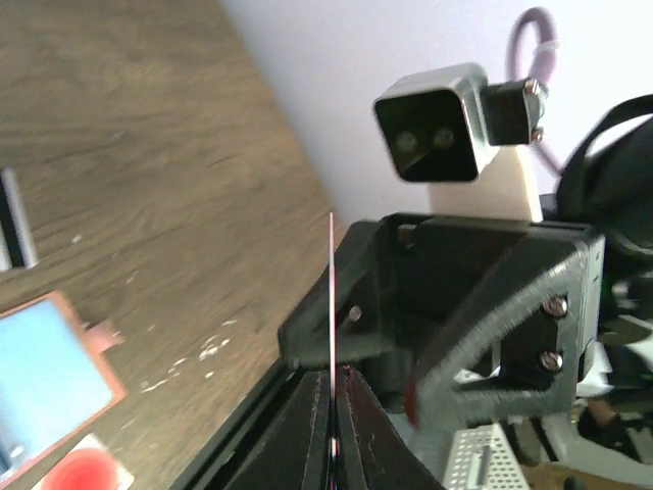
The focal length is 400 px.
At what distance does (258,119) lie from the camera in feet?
2.091

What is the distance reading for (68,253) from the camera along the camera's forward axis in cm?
34.3

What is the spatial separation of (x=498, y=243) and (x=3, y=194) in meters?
0.370

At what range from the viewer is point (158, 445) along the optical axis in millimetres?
347

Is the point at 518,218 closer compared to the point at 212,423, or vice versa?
the point at 518,218

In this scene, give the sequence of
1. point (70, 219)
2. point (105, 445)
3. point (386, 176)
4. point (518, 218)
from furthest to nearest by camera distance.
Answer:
point (386, 176) > point (70, 219) > point (105, 445) > point (518, 218)

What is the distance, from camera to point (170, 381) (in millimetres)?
377

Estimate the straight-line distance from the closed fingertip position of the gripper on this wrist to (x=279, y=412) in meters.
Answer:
0.408

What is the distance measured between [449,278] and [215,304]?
33.0 cm

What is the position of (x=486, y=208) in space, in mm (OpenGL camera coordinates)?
(69, 18, -176)

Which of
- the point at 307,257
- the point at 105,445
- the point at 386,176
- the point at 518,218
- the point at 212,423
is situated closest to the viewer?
the point at 518,218

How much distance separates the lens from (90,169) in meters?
0.384

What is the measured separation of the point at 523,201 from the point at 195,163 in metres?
0.424

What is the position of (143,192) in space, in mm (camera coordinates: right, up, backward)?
(-200, 60, -424)

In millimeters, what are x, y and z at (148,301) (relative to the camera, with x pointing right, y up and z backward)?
(-177, -51, -386)

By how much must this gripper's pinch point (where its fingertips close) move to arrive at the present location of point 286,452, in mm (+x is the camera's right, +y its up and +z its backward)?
(-7, 5, 37)

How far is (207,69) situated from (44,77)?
0.791 feet

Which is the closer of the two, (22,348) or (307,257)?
(22,348)

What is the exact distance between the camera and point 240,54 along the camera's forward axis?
2.168 ft

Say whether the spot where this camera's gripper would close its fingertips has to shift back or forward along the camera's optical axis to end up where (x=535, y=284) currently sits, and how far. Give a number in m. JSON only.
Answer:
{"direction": "forward", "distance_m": 0.028}

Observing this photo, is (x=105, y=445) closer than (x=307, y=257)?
Yes

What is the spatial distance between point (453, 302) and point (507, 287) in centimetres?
5.4

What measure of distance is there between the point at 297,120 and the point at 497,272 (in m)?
0.681

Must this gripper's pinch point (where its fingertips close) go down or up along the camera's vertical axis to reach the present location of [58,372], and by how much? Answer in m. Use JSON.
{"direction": "down", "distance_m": 0.059}

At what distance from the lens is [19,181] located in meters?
0.332

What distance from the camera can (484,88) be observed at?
14.8cm

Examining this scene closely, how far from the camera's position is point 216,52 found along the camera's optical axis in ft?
2.004
